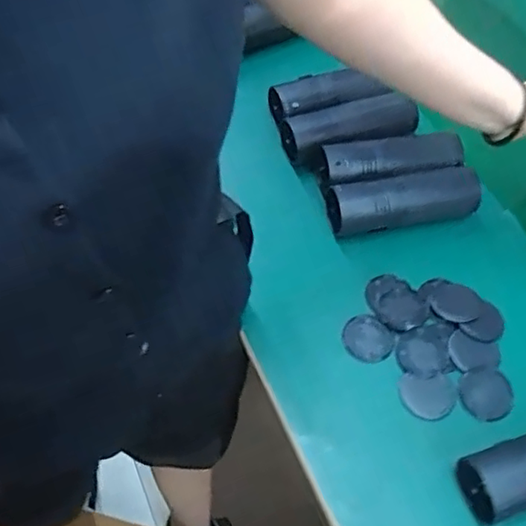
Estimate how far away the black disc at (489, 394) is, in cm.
55.7
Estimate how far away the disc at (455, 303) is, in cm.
60.2
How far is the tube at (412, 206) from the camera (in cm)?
64.9
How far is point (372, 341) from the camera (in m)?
0.576
